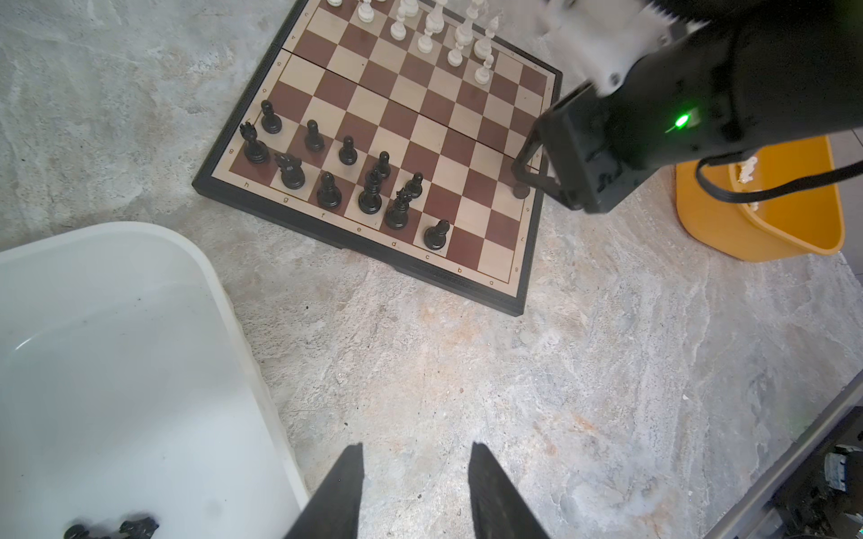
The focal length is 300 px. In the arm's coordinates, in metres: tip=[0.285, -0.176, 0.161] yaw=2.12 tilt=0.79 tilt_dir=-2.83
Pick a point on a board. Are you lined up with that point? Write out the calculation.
Board: at (352, 79)
Where the gripper would land if lowered straight down: (367, 415)
Offset right in the image: about -0.029 m
Offset up in the image: about 0.282 m
Image right, in the arm's axes = (cos(yaw), sin(yaw)) = (cos(2.12), sin(2.12)) = (-0.522, 0.853)
Image up, in the arm's axes = (-sin(yaw), cos(yaw)) = (-0.853, -0.522)
Move = offset right * image right + offset up * image up = -0.029 * (-0.522, 0.853) + 0.282 * (-0.853, -0.522) = (-0.225, -0.172) m
Target = tip + move = (0.285, -0.176) + (-0.225, -0.172) = (0.060, -0.348) m
Length of the move = sqrt((-0.225)^2 + (-0.172)^2) = 0.283 m
Lined up (within 0.02 m)? 0.283 >= 0.02, so no
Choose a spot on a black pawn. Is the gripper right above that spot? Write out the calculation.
Black pawn: at (271, 122)
Where the gripper would land if lowered straight down: (367, 415)
Offset right in the image: about -0.091 m
Offset up in the image: about 0.217 m
Image right, in the arm's axes = (cos(yaw), sin(yaw)) = (cos(2.12), sin(2.12)) = (-0.522, 0.853)
Image up, in the arm's axes = (-sin(yaw), cos(yaw)) = (-0.853, -0.522)
Move = offset right * image right + offset up * image up = -0.091 * (-0.522, 0.853) + 0.217 * (-0.853, -0.522) = (-0.138, -0.191) m
Target = tip + move = (0.285, -0.176) + (-0.138, -0.191) = (0.147, -0.367) m
Length of the move = sqrt((-0.138)^2 + (-0.191)^2) = 0.236 m
Lined up (within 0.02 m)? 0.236 >= 0.02, so no
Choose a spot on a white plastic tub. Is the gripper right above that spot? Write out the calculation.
White plastic tub: at (142, 425)
Where the gripper would land if lowered straight down: (367, 415)
Offset right in the image: about -0.150 m
Offset up in the image: about -0.002 m
Image right, in the arm's axes = (cos(yaw), sin(yaw)) = (cos(2.12), sin(2.12)) = (-0.522, 0.853)
Image up, in the arm's axes = (-sin(yaw), cos(yaw)) = (-0.853, -0.522)
Move = offset right * image right + offset up * image up = -0.150 * (-0.522, 0.853) + (-0.002) * (-0.853, -0.522) = (0.080, -0.127) m
Target = tip + move = (0.285, -0.176) + (0.080, -0.127) = (0.365, -0.303) m
Length of the move = sqrt(0.080^2 + (-0.127)^2) = 0.150 m
Lined up (within 0.02 m)? 0.150 >= 0.02, so no
